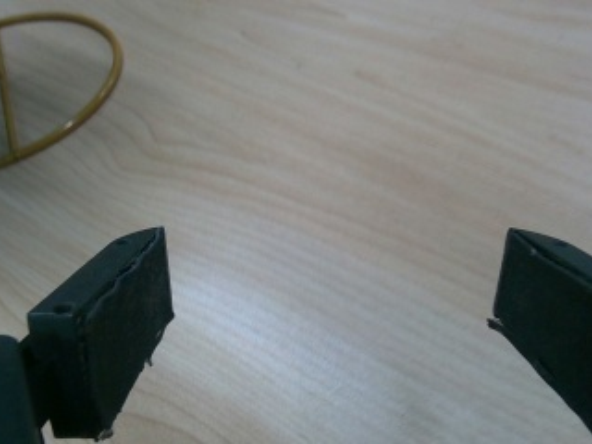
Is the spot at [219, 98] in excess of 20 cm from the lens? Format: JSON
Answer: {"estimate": true}
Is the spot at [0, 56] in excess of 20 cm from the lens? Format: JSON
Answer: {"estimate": true}
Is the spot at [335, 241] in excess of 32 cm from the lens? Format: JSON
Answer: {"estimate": false}
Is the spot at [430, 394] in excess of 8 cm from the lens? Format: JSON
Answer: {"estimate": true}
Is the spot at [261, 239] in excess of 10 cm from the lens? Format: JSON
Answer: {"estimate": true}
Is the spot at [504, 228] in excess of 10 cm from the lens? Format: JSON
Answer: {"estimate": true}
